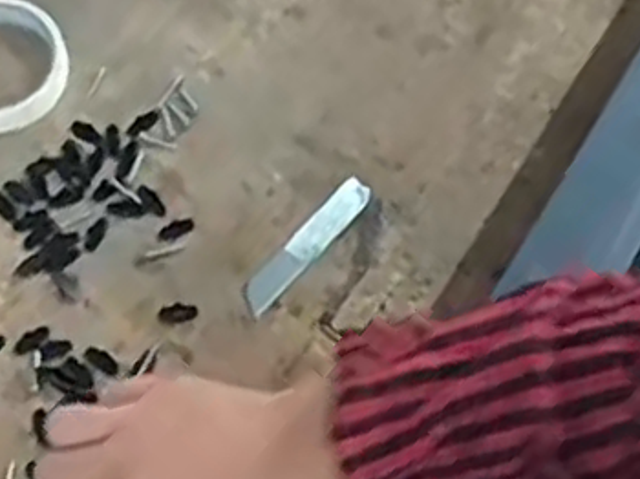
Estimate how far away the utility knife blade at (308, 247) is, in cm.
64.1
